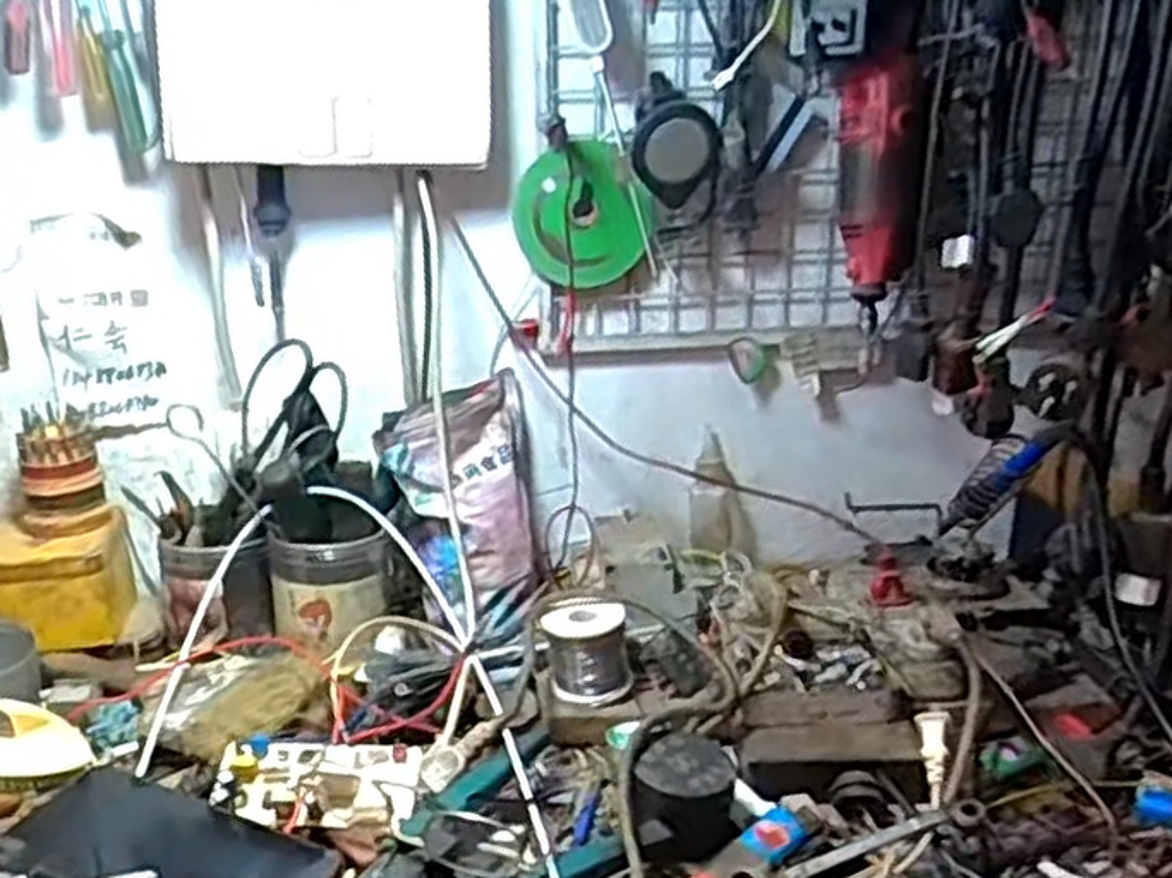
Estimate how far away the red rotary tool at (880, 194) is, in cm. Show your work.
Edge pixels: (878, 56), (875, 311)
Actual size across the line of sight ≈ 18.8 cm
Size in the image = √((878 - 875)² + (311 - 56)²) = 255 px
Focal length ≈ 1130 px
Depth = focal length · actual size / size in the image = 1130 · 18.8 / 255 = 83.3 cm
